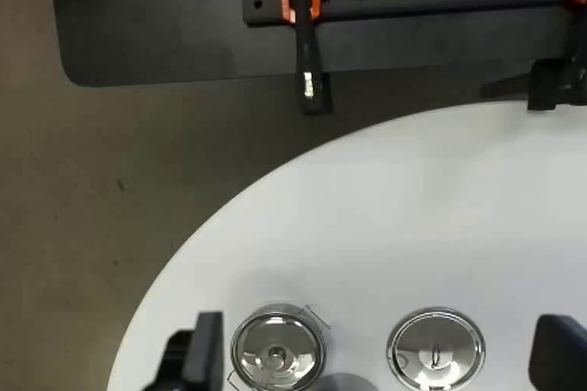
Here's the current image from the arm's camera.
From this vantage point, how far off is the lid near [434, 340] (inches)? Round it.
Close to 24 in.
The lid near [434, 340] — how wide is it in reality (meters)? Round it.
Approximately 0.10 m.
